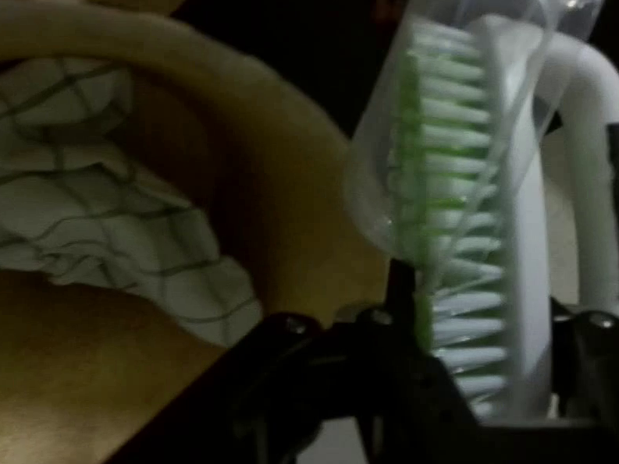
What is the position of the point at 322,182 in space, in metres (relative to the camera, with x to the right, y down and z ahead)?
(0.007, -0.024, 0.273)

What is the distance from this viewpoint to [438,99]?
14.0cm

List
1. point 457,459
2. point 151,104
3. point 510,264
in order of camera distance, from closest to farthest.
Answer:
point 457,459, point 510,264, point 151,104

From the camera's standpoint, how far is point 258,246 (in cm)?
36.1

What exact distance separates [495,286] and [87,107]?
0.830 ft

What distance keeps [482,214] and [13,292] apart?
13.01 inches

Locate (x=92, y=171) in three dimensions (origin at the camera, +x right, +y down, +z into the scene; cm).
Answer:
(-11.0, -3.1, 29.7)

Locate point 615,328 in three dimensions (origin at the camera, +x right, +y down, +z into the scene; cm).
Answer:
(6.6, 2.1, 12.0)

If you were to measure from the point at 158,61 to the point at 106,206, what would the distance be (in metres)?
0.105

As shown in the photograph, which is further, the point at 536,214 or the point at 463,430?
the point at 536,214

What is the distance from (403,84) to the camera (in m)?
0.143

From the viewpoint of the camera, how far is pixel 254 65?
21.7cm

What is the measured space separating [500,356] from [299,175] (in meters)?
0.172

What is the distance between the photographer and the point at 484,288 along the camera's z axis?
0.450 feet

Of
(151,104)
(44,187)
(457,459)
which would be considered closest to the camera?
(457,459)

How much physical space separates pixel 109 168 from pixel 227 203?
10.1 cm

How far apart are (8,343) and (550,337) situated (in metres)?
0.342

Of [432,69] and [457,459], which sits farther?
[432,69]

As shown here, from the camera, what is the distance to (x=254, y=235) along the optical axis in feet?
1.196

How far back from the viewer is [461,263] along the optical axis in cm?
13.7

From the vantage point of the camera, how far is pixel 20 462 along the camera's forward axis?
346mm

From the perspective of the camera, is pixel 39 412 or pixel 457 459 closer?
pixel 457 459

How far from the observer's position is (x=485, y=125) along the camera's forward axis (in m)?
0.141
